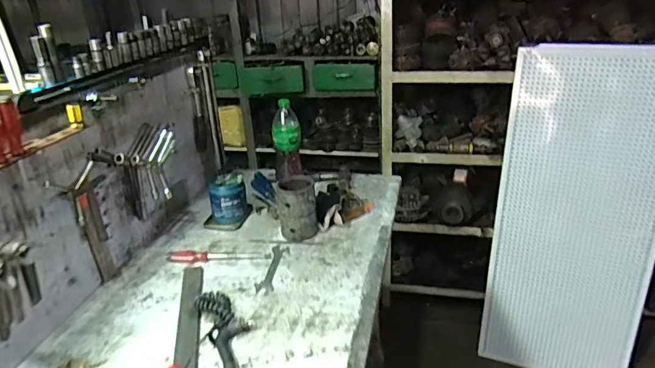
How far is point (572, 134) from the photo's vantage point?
5.005 feet

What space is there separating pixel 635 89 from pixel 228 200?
126.6cm

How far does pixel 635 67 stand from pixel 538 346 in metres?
1.045

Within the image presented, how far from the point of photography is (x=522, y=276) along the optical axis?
67.32 inches

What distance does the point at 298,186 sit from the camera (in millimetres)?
1099

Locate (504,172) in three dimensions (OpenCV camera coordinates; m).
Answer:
(0.638, -0.041, 1.638)

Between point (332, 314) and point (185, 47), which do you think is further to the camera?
point (185, 47)

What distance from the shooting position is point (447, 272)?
6.616ft

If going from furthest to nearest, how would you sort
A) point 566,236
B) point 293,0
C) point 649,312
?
point 293,0 → point 649,312 → point 566,236

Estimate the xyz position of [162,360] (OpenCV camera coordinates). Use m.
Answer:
(-0.281, 0.301, 0.771)

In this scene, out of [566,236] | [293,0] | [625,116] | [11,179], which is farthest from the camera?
[293,0]

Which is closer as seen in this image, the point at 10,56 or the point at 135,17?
the point at 10,56

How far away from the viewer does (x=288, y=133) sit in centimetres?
122.3

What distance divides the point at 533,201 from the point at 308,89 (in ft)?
3.301

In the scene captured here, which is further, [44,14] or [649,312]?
[44,14]

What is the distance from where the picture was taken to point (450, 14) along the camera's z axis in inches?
64.80

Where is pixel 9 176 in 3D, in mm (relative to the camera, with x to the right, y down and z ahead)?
(-512, -11, 730)

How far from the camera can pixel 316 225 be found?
1.110 meters

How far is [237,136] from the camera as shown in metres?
2.192

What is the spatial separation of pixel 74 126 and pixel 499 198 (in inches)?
54.78

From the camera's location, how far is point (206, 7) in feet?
7.104

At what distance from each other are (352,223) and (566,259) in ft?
3.154

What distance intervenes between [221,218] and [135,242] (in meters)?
0.207
